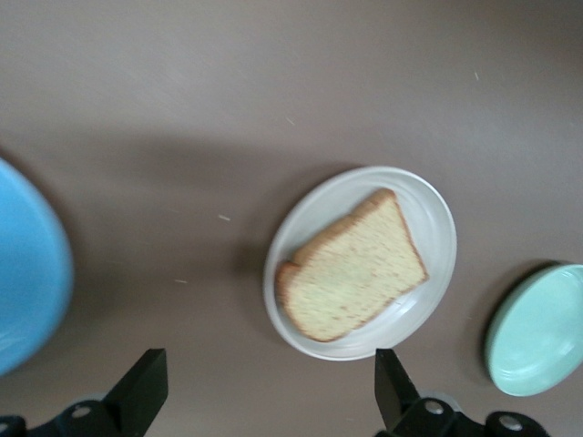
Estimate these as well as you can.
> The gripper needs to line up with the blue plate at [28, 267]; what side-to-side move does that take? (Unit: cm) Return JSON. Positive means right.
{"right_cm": -18.1}
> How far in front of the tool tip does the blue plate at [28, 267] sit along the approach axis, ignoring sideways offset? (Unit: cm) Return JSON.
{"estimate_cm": 8.9}
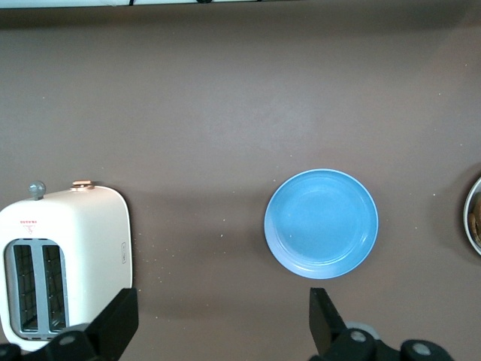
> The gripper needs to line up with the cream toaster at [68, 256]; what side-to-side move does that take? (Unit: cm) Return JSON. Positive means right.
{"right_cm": -23.0}
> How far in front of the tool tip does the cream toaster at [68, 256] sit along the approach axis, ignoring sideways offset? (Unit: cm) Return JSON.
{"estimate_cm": 22.7}
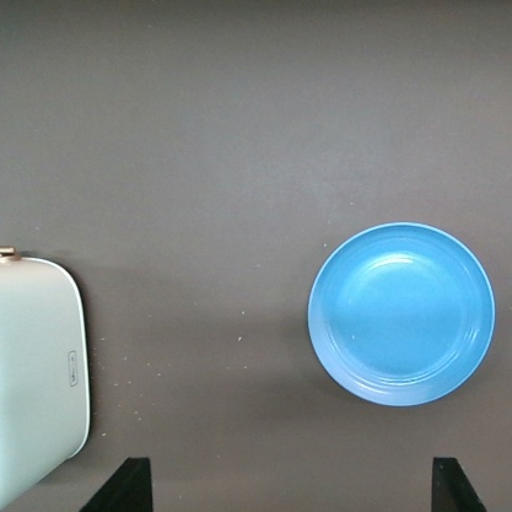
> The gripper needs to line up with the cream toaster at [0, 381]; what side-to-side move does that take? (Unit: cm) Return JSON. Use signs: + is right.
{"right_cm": -26.1}
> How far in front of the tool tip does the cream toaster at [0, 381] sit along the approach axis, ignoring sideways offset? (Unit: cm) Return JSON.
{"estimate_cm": 22.8}
